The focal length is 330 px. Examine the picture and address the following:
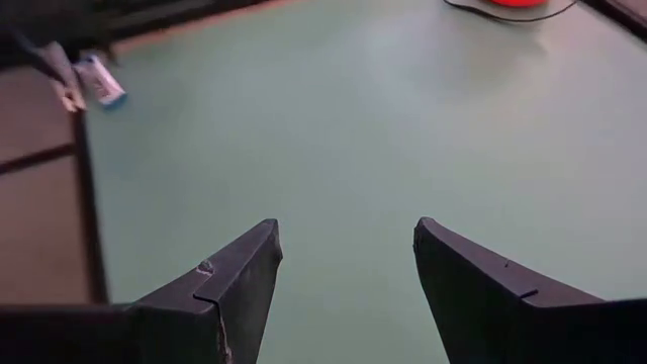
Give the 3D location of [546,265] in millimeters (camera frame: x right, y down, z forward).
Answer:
(212, 79, 308)

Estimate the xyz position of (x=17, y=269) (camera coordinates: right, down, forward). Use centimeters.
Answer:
(-28.1, 8.1, 30.2)

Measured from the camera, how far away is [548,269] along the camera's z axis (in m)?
0.307

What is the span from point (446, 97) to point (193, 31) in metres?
0.363

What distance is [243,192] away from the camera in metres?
0.342

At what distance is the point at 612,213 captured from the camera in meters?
0.336

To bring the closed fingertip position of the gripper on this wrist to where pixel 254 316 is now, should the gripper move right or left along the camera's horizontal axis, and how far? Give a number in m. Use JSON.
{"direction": "left", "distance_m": 0.027}

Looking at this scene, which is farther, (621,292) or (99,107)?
(99,107)

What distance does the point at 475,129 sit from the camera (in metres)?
0.387

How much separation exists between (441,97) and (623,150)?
0.697ft

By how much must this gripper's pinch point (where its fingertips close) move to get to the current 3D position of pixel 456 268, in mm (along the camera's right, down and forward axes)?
(22, 3, -29)

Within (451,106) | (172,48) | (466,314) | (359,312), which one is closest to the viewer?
(466,314)

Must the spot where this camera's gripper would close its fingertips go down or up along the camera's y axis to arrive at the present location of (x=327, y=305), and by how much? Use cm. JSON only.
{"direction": "down", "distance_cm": 9.0}

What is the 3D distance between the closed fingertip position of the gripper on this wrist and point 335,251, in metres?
0.208

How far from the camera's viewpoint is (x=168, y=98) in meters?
0.407

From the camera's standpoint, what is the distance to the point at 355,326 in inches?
11.04

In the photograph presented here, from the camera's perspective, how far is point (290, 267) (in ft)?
0.997

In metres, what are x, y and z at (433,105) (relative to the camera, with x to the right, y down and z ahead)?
(0.137, -0.093, 0.404)

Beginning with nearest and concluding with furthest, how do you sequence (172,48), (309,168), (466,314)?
1. (466,314)
2. (309,168)
3. (172,48)

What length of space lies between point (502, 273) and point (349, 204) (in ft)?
0.877

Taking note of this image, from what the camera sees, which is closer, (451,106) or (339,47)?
(451,106)

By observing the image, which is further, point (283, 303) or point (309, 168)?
point (309, 168)

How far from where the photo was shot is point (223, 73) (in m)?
0.430

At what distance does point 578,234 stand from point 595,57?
0.287 metres

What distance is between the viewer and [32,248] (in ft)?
1.022

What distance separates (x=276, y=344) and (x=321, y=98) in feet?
0.907
